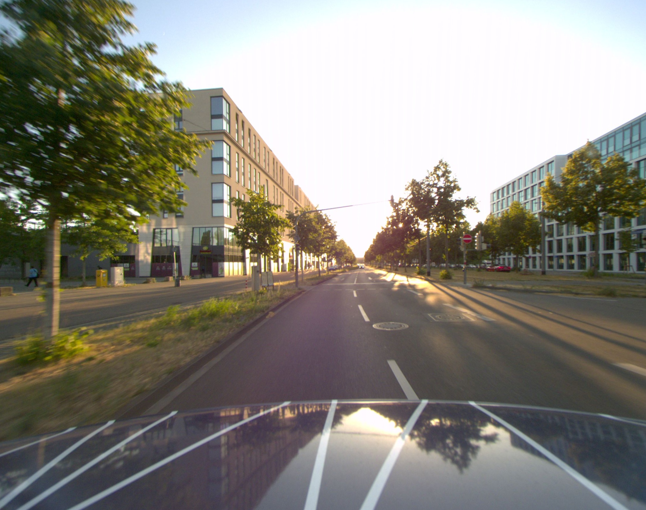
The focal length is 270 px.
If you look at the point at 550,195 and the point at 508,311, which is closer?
the point at 508,311

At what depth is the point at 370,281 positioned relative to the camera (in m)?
24.7

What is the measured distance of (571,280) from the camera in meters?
19.4

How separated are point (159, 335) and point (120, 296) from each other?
12.6 metres

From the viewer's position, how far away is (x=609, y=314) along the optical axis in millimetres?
7149

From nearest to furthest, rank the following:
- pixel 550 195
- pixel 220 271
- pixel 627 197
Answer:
pixel 627 197 < pixel 550 195 < pixel 220 271

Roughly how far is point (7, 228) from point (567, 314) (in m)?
47.8

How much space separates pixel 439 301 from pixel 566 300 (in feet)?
15.3

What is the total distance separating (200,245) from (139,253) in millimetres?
8840

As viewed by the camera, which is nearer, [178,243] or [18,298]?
[18,298]

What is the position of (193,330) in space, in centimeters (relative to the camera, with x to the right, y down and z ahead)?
(-306, 181, 643)

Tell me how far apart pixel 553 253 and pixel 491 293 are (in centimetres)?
5931

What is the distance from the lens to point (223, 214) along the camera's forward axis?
37074 millimetres

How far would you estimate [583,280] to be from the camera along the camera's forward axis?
18835 millimetres

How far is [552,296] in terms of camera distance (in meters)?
10.6

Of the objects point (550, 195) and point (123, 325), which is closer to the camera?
point (123, 325)

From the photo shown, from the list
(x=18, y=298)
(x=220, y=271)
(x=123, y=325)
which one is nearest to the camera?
(x=123, y=325)

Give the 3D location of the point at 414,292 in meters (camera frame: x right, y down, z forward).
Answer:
(4.95, 2.07, 14.09)

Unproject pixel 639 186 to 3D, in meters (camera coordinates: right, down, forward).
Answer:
(22.56, -4.83, 18.18)

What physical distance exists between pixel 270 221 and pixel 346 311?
235 inches

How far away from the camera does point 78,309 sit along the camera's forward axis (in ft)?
39.3

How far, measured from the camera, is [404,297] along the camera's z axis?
12697 millimetres

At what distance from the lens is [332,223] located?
109 feet
